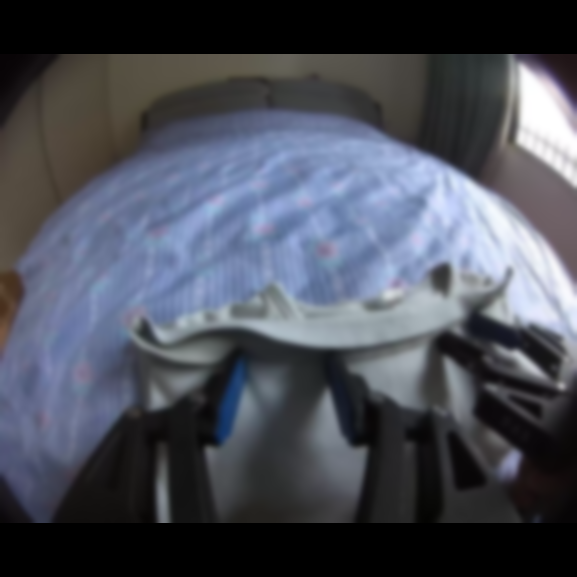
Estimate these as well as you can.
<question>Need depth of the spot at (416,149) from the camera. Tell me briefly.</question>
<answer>94.7 cm, roughly.</answer>
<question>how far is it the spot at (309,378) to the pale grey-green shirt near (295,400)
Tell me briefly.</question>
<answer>approx 1.5 cm</answer>
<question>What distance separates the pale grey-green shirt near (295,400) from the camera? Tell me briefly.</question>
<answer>About 10.8 cm.</answer>
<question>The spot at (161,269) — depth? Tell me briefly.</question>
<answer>Somewhere near 16.6 cm.</answer>
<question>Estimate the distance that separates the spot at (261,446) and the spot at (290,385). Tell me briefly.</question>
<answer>Looks like 3.7 cm.</answer>
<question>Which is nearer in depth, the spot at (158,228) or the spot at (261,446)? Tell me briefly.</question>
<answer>The spot at (261,446) is the nearer one.</answer>
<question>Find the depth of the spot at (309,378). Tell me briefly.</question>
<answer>The camera is 11.6 cm from the spot at (309,378).</answer>
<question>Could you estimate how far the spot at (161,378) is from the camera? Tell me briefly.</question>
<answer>The camera is 10.3 cm from the spot at (161,378).</answer>
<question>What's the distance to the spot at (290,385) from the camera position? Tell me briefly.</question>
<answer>Looks like 11.3 cm.</answer>
